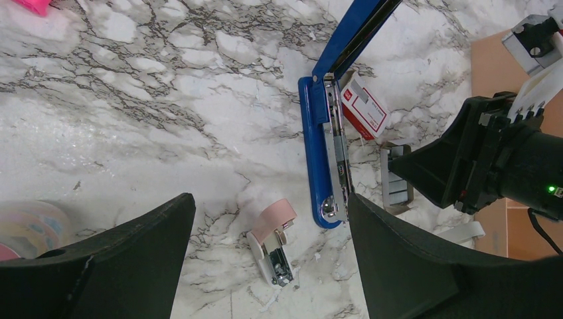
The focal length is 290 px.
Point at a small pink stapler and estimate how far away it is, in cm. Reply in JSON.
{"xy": [266, 237], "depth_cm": 22.2}
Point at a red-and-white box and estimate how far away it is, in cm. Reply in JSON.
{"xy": [366, 113], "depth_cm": 30.3}
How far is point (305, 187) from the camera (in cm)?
28.6
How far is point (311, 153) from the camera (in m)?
0.280
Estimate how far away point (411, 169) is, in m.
0.300
